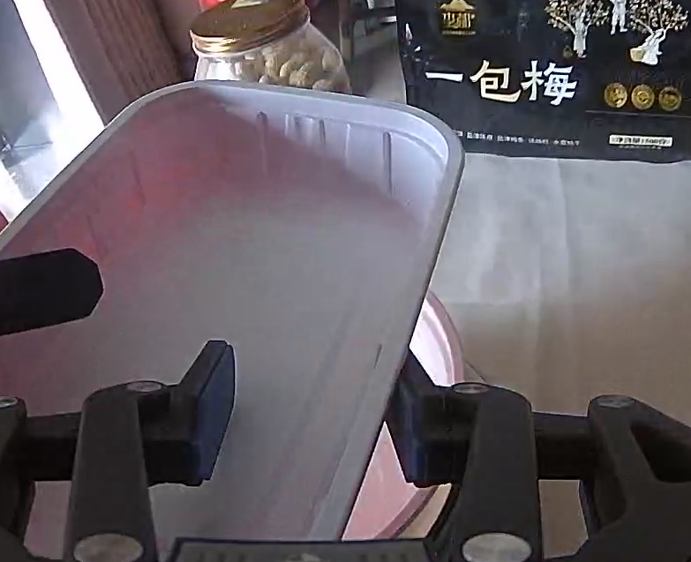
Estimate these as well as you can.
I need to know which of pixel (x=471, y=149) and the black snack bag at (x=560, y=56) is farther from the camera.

Pixel (x=471, y=149).

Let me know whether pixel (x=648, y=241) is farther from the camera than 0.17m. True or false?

True.

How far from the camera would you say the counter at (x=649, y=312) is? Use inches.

14.4in.

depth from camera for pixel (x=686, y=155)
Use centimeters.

43.2cm.

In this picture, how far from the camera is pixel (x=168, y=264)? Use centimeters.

18.4cm.

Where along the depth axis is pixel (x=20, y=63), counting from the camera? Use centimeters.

137.9cm.

